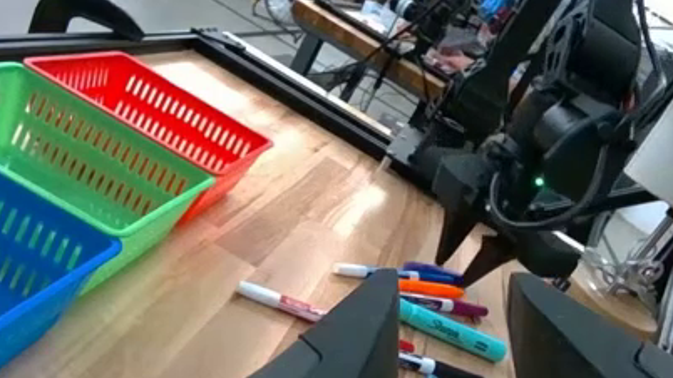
Of the surface at (173, 107) and the surface at (184, 226), nearest the camera position is the surface at (184, 226).
The distance between the lens and the surface at (554, 275) is 17.8 inches.
The camera is separated from the surface at (156, 325) by 12.8 inches.
The depth at the surface at (146, 7) is 145.2 inches.
